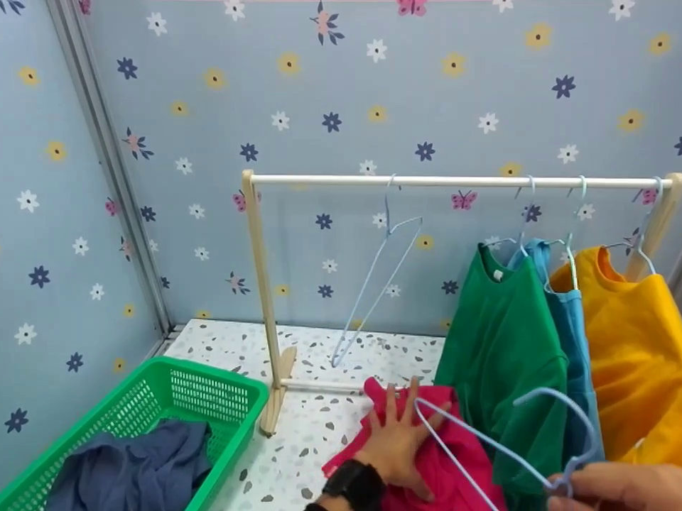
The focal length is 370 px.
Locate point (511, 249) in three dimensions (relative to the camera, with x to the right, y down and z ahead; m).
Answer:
(0.369, -0.012, 0.810)

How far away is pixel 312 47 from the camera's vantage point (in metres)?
0.68

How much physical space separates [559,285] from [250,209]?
0.63m

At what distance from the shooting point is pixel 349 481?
17.79 inches

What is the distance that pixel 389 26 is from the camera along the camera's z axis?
654 mm

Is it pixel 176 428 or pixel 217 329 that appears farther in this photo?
pixel 217 329

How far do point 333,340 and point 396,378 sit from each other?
18.1 cm

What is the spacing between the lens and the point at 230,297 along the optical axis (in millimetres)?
958

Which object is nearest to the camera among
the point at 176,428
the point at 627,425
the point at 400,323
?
the point at 627,425

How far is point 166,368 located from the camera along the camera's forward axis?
2.329 ft

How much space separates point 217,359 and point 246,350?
67 millimetres

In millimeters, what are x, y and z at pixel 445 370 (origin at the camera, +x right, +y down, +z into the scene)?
(210, 230, 747)

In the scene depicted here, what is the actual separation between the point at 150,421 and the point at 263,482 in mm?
253

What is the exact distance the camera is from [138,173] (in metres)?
0.82

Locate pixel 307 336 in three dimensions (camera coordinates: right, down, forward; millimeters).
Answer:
(-82, 198, 916)

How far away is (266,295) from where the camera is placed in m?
0.65

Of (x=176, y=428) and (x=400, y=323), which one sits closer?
(x=176, y=428)

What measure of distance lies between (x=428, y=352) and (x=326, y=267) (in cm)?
31.0

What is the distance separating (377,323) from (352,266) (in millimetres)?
162

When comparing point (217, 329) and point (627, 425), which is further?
point (217, 329)

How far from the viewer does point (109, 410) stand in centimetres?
63.1

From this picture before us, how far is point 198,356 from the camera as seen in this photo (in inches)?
34.35

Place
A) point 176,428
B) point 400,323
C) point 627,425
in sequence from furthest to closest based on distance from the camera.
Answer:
point 400,323, point 176,428, point 627,425
